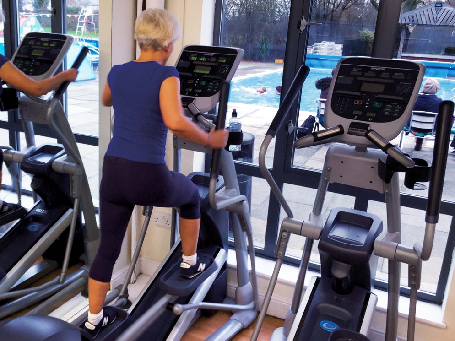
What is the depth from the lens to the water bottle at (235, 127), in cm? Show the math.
Edge pixels: (235, 108), (235, 152)
Real size parallel to the image plane ≈ 22.6 cm
Size in the image = 152 - 108 = 44 px
Focal length ≈ 470 px
Distance from the camera = focal length × real size / size in the image = 470 × 22.6 / 44 = 241.4 cm
